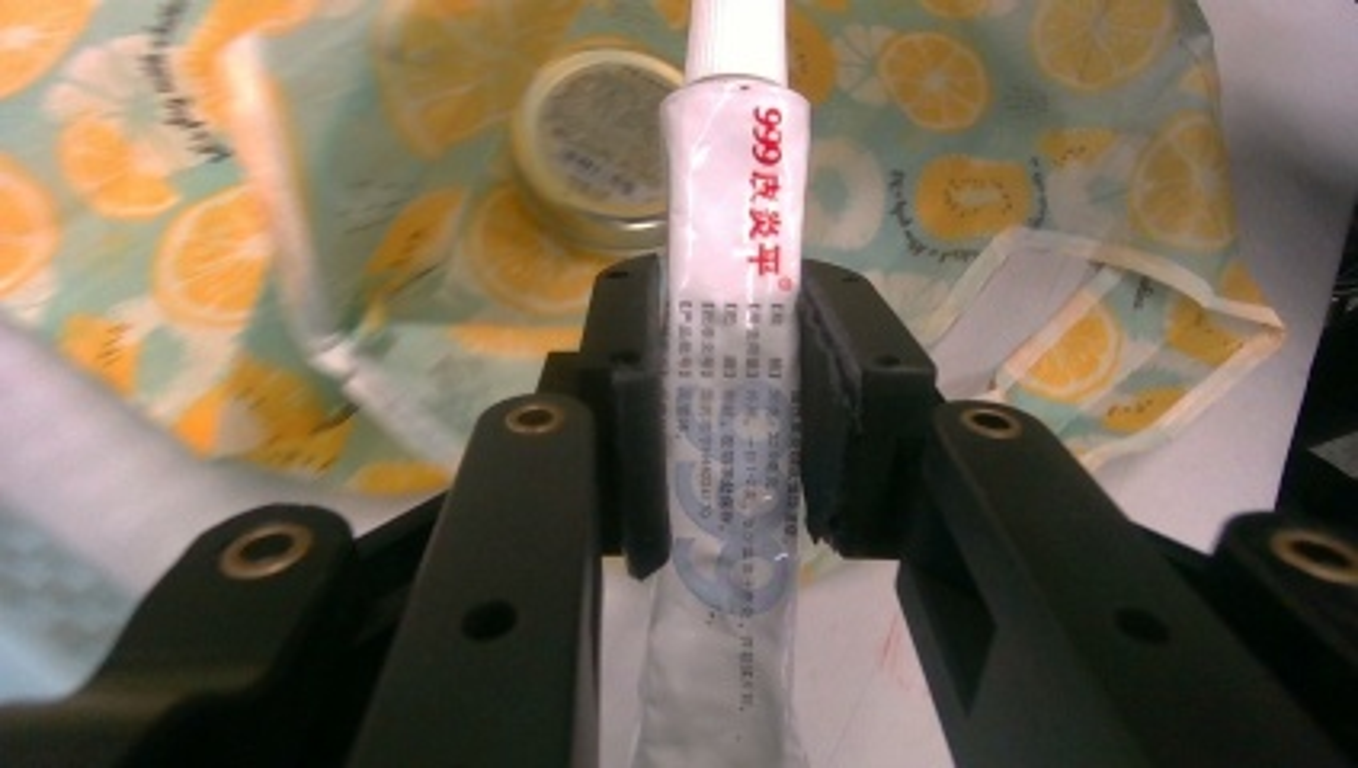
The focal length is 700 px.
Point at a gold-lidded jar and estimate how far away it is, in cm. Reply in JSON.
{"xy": [587, 145], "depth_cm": 21.3}
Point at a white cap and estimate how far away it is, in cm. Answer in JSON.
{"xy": [738, 40], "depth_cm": 9.1}
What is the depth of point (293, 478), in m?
0.187
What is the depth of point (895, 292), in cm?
24.2
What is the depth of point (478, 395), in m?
0.196
